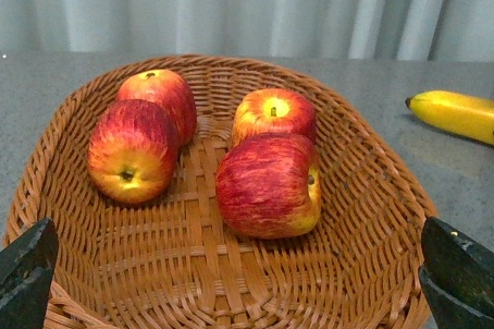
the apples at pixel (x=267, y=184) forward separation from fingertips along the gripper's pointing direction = 12.8 cm
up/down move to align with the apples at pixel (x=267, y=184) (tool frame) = down: 8.4 cm
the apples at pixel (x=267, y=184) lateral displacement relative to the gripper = right: 3.5 cm
